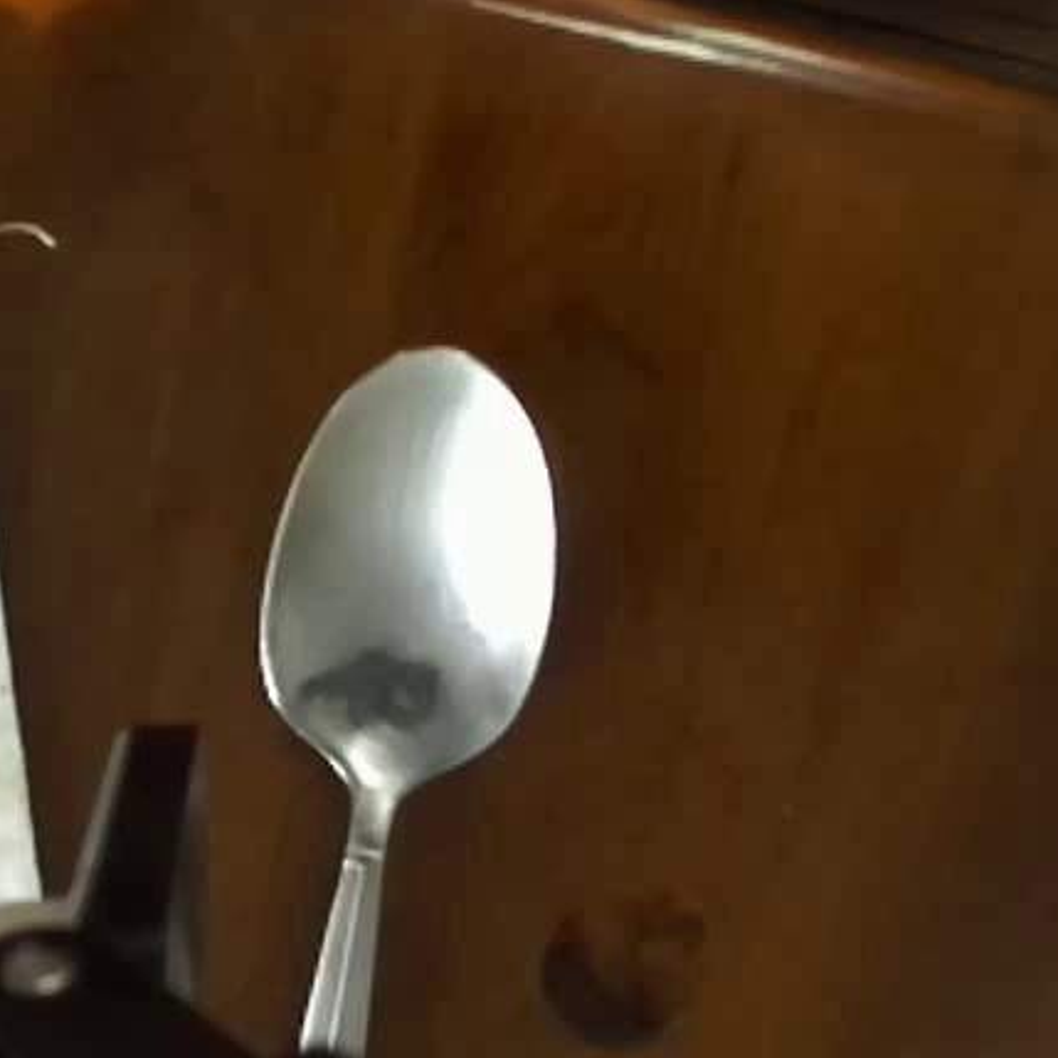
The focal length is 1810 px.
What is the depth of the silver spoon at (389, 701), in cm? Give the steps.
True span: about 3.1 cm
Edge pixels: (261, 676), (508, 725)
Span in pixels = sqrt((508 - 261)^2 + (725 - 676)^2) = 252 px
Depth = focal length * true span / span in pixels = 1810 * 3.1 / 252 = 22.3 cm
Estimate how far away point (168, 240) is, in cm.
21.6
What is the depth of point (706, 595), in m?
0.224
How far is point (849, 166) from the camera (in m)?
0.213
